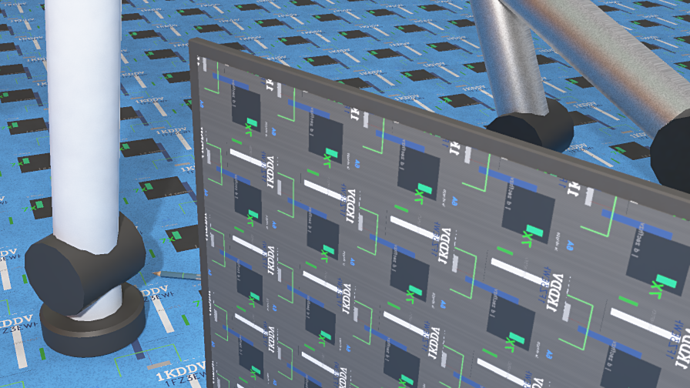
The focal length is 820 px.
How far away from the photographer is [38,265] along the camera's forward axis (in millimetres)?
871

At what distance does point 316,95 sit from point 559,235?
163mm

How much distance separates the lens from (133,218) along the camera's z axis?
3.868 feet

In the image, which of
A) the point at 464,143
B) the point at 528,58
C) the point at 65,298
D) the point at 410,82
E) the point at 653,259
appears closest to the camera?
the point at 653,259

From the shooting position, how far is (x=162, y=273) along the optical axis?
1.04m

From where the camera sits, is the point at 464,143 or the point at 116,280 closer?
the point at 464,143

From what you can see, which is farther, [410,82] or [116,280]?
[410,82]

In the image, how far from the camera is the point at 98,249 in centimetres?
86.5

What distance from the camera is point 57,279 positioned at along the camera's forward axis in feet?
2.84

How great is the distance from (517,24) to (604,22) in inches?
6.63

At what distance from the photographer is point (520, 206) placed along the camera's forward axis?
0.41 m

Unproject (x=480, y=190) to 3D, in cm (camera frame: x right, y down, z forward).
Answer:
(7.0, -0.2, 42.4)

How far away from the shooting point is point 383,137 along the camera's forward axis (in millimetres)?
455

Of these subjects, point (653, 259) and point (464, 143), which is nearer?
point (653, 259)

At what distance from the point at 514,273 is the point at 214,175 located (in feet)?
0.76

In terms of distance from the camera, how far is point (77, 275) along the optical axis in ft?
2.77

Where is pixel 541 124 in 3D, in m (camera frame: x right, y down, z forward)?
(0.268, -0.095, 1.115)

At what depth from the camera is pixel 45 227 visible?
114.7 cm

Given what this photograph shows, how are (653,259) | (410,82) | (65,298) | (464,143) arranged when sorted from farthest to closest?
(410,82) > (65,298) > (464,143) > (653,259)

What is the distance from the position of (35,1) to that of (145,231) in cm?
132.1

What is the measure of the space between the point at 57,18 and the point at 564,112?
716 millimetres

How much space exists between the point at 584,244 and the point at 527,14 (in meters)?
0.68

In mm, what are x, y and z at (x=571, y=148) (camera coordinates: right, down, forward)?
(403, -80, 1457)
